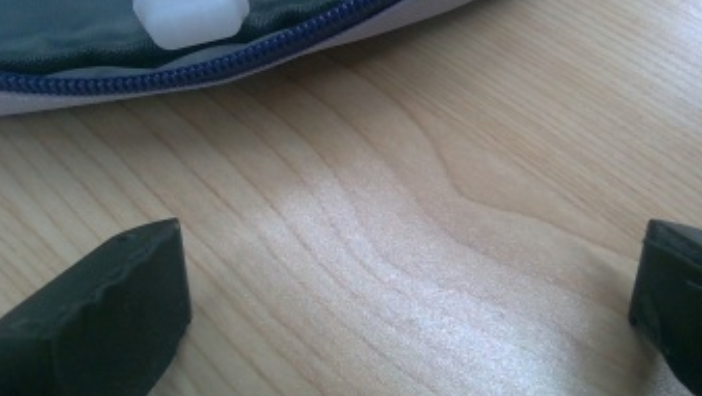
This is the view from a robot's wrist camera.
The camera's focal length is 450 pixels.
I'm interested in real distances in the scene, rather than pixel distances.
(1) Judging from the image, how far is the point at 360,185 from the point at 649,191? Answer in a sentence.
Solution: It comes to 7.0 cm.
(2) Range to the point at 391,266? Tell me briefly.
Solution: Around 10.0 cm.
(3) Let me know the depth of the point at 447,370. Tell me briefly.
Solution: Looks like 9.0 cm.
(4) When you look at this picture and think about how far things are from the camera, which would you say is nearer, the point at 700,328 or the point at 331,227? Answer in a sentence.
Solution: The point at 700,328 is nearer the lens.
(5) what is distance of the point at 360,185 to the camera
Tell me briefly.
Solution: 11.0 cm or so.
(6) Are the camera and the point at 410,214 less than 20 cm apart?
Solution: Yep.
